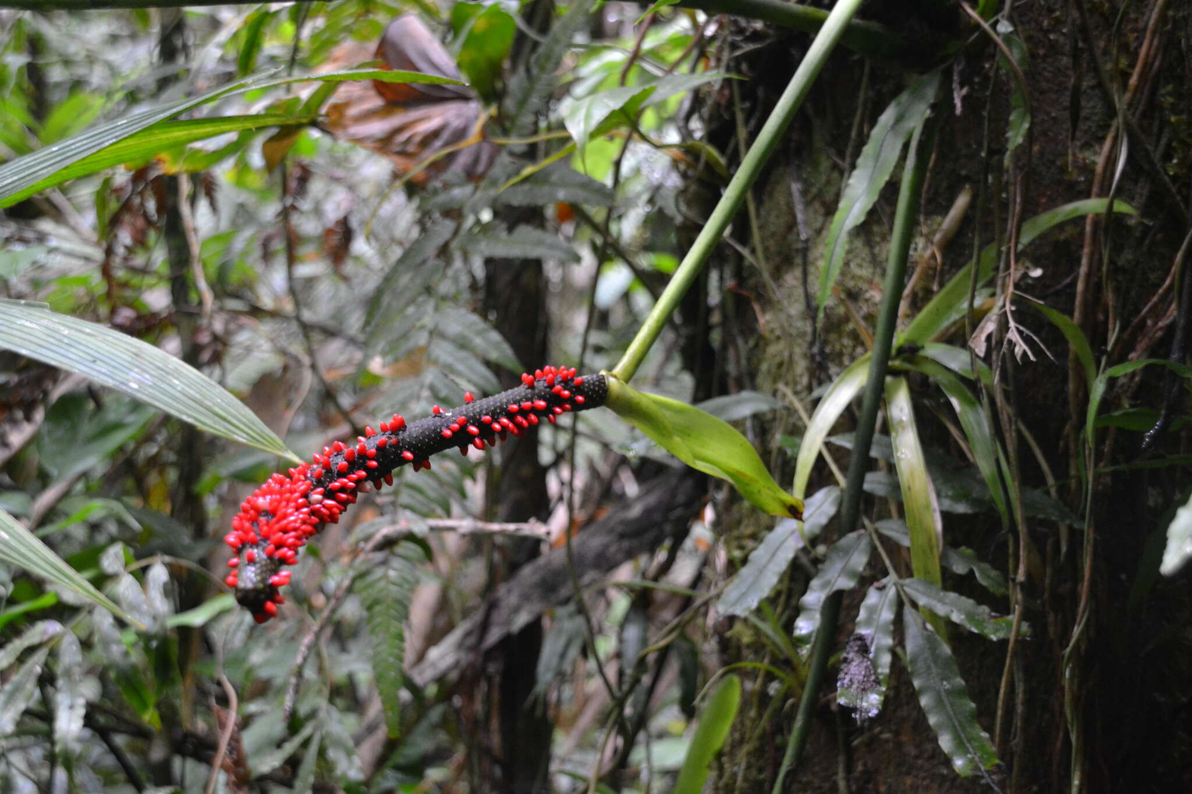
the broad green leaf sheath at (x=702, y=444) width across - 2.0 centimeters.
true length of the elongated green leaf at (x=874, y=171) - 12.3 centimeters.
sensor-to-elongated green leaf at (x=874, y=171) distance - 43.4 centimeters.
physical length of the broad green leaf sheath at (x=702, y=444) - 9.2 centimeters.
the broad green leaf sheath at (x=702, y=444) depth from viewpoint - 36.7 centimeters.
